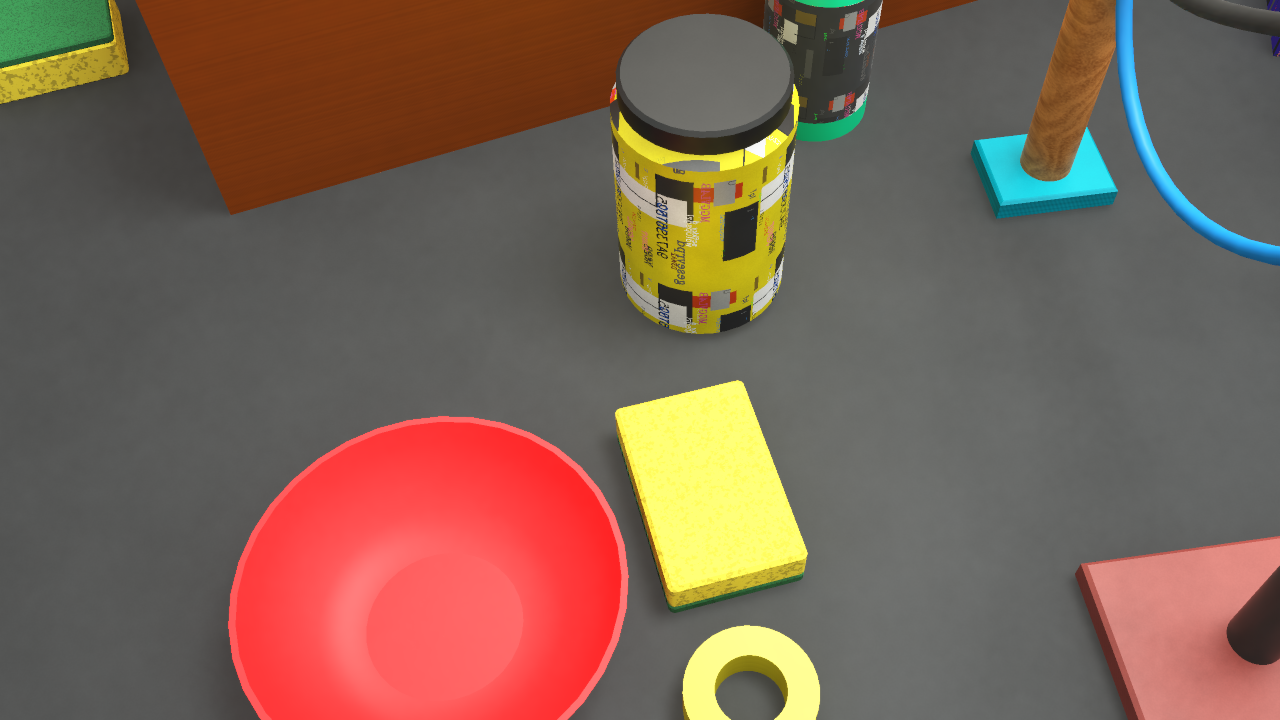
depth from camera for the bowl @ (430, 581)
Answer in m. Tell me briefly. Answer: Depth: 0.597 metres.
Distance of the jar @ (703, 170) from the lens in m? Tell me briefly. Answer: Estimated at 0.570 metres.
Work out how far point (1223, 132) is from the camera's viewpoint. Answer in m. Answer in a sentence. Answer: It's roughly 0.754 metres from the lens.
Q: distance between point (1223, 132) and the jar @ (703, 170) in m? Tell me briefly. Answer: Looks like 0.374 metres.
